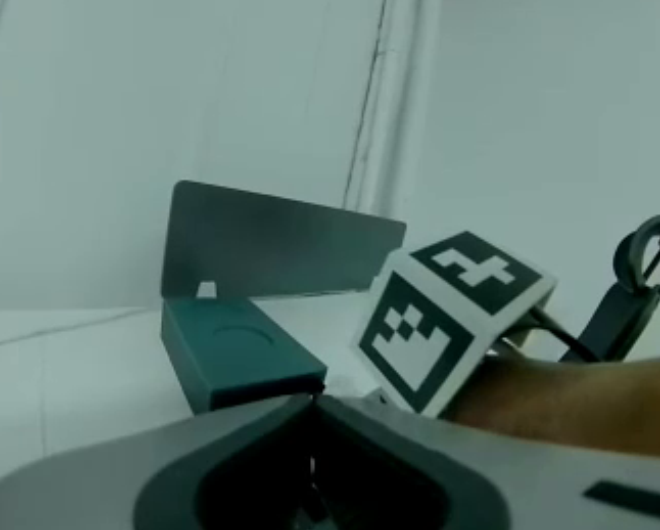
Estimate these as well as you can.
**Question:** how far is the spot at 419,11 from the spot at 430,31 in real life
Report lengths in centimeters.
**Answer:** It's about 11.6cm.

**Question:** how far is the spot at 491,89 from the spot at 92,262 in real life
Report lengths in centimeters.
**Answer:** It's about 134.3cm.

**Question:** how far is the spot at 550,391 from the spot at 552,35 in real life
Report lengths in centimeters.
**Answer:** It's about 133.6cm.

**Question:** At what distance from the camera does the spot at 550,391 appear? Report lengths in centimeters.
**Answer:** It's about 12.3cm away.

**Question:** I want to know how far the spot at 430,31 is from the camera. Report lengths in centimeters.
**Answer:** Somewhere near 101.5cm.

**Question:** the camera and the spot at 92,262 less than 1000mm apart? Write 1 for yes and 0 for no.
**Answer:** 1

